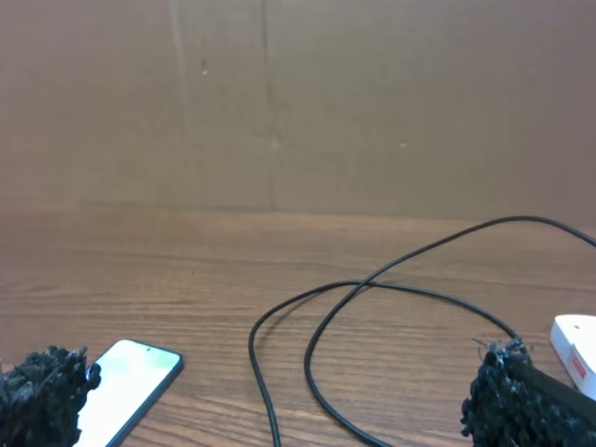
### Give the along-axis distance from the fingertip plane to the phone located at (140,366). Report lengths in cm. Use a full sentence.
The remaining forward travel before the fingers are even with the phone located at (140,366) is 19.1 cm.

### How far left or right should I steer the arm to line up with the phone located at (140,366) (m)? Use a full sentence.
To line the gripper up with the phone located at (140,366), it needs to move 0.125 m to the left.

